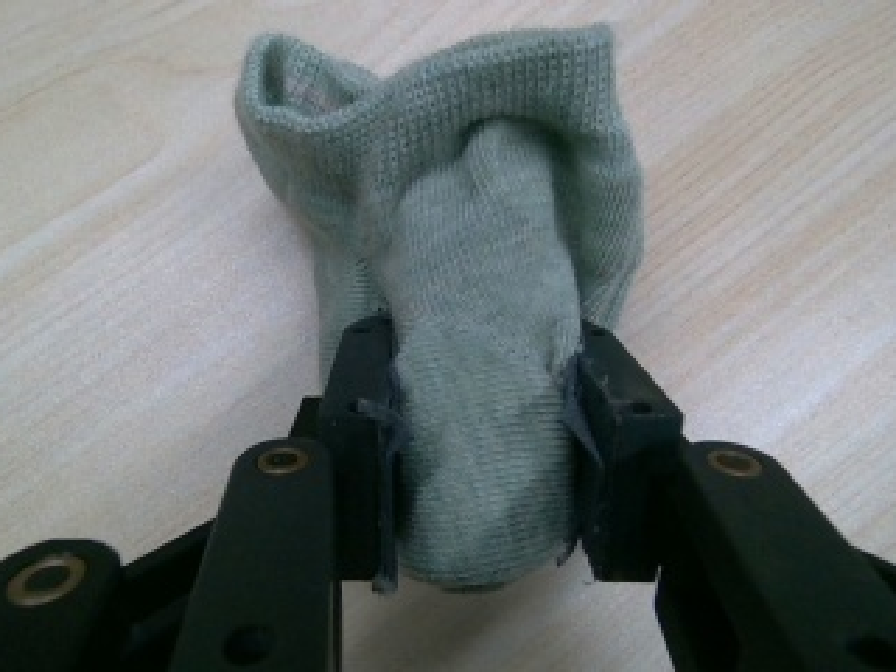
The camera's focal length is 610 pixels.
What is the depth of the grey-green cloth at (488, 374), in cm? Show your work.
True span ≈ 7.5 cm
Opposite edges: (421, 63), (531, 569)
Span in the image = √((531 - 421)² + (569 - 63)²) = 518 px
Distance from the camera = focal length × true span / span in the image = 610 × 7.5 / 518 = 8.8 cm
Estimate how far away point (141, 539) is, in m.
0.114
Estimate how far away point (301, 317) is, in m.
0.123
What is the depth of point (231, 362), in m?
0.121
